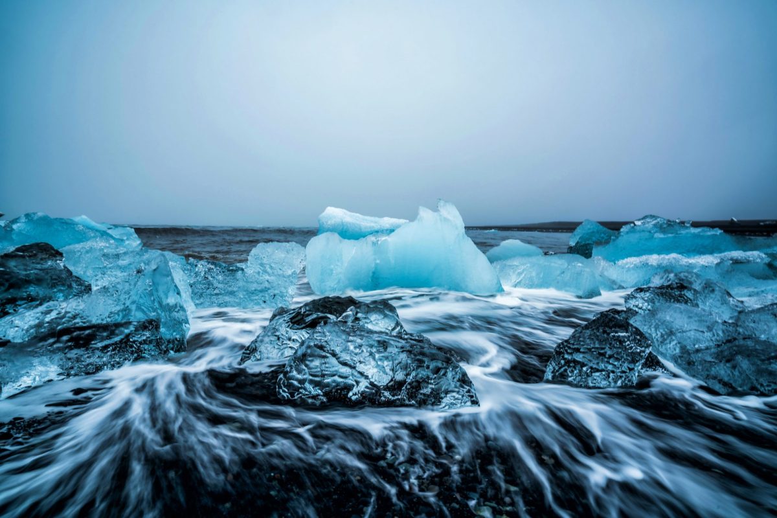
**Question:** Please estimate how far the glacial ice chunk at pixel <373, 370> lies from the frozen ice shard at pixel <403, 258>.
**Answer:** In the real scene, the glacial ice chunk at pixel <373, 370> and the frozen ice shard at pixel <403, 258> are separated by 2.05 metres, point to point.

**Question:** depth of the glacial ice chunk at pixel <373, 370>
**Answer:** The glacial ice chunk at pixel <373, 370> appears at a camera distance of 1.65 metres.

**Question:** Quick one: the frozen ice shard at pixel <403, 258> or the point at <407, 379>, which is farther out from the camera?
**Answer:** When the point at <407, 379> and the frozen ice shard at pixel <403, 258> are compared by camera distance, the farther is the frozen ice shard at pixel <403, 258>.

